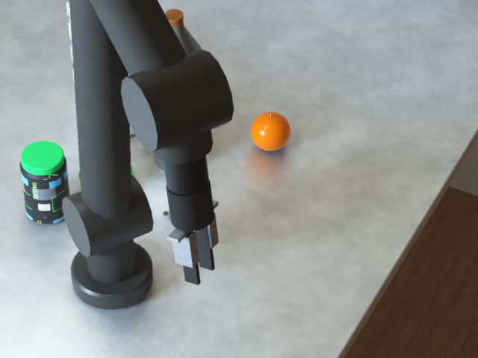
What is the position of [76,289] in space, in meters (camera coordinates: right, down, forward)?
(-0.256, 0.175, 2.462)

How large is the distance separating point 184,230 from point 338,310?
50.3 cm

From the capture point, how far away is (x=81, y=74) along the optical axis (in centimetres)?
213.8

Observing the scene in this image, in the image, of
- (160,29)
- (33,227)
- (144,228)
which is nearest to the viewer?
(160,29)

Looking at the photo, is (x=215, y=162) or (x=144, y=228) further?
(x=215, y=162)

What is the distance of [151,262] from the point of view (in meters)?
2.48

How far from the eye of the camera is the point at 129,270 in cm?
245.0

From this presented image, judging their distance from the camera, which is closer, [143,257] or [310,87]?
[143,257]

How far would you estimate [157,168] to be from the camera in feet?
8.81

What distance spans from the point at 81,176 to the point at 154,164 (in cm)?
38.9

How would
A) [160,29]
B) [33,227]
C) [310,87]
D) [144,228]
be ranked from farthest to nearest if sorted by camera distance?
[310,87]
[33,227]
[144,228]
[160,29]

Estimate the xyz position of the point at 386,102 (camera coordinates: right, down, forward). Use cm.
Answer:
(26.5, -13.8, 280.9)

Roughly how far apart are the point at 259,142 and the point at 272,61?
0.26 m

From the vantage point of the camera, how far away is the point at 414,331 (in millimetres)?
3245

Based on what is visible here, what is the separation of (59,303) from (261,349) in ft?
1.09

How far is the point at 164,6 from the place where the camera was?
300.5 centimetres

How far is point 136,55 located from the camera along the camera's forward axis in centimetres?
193.9

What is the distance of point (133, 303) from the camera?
2457mm

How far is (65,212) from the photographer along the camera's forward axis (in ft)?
7.88

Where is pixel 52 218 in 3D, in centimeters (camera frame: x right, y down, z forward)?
(-30.7, 6.5, 257.4)

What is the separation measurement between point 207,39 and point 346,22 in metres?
0.27

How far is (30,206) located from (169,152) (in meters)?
0.67
